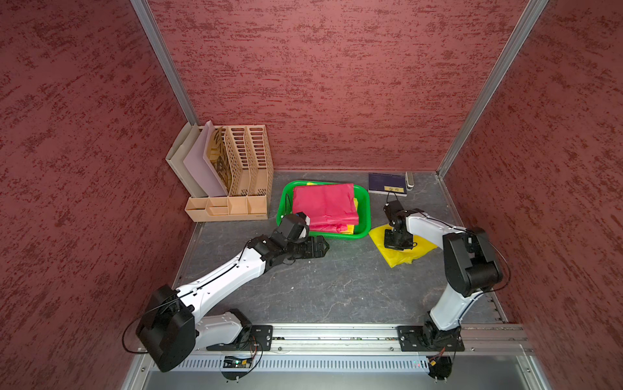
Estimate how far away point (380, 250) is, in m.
0.952
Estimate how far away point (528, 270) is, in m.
0.757
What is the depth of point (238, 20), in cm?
75.2
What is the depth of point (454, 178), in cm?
116.3
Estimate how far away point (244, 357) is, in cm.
73.0
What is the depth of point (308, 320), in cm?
78.9
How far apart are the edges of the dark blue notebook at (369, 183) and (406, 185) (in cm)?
18.3
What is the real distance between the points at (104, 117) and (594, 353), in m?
1.366
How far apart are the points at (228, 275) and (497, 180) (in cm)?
97.8
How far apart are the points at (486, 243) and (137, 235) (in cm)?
94.9
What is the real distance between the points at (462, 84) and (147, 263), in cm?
130.5
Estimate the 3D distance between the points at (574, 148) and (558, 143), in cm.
4.6
